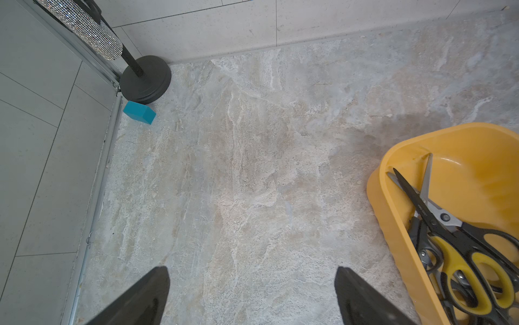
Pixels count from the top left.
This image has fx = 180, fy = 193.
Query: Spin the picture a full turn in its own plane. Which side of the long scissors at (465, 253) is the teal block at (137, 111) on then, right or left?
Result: left
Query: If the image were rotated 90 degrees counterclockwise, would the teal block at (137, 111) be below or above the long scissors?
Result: below
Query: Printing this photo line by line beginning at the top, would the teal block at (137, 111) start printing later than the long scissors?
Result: no
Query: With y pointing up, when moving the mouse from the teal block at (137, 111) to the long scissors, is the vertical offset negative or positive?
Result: negative
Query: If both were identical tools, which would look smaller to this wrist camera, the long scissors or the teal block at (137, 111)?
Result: the teal block
